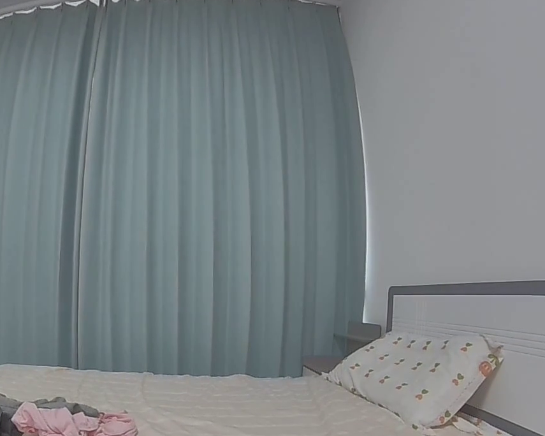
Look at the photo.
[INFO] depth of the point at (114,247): 1.68 metres
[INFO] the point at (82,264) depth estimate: 1.60 metres
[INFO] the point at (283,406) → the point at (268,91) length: 1.83 metres
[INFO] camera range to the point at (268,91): 2.16 metres
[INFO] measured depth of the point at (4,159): 1.63 metres
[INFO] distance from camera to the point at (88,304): 1.56 metres
